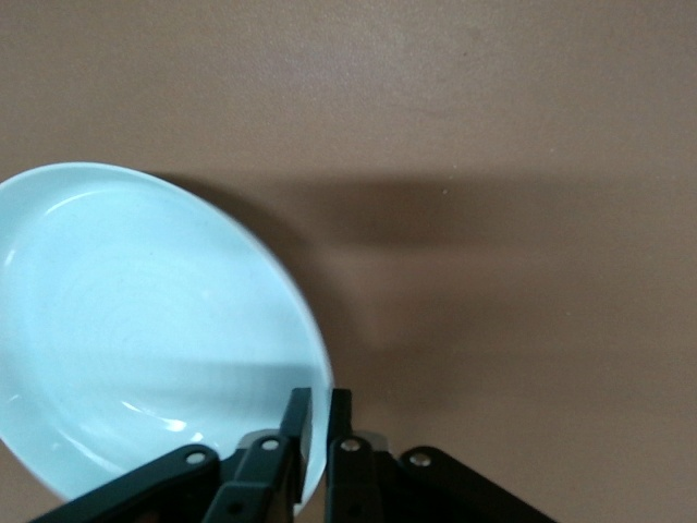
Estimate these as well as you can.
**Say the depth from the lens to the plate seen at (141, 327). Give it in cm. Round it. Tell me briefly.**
Roughly 19 centimeters.

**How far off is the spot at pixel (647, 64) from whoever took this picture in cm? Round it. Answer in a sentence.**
I'd say 15 centimeters.

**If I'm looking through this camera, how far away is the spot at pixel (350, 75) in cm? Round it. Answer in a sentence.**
The depth is 16 centimeters.

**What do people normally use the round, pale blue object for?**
Serving or eating food

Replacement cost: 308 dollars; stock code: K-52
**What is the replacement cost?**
308 dollars

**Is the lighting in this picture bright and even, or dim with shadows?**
Dim with soft shadows

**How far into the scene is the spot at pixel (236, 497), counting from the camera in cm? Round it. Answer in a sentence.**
Its depth is about 9 centimeters.

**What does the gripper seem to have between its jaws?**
The rim of a plate

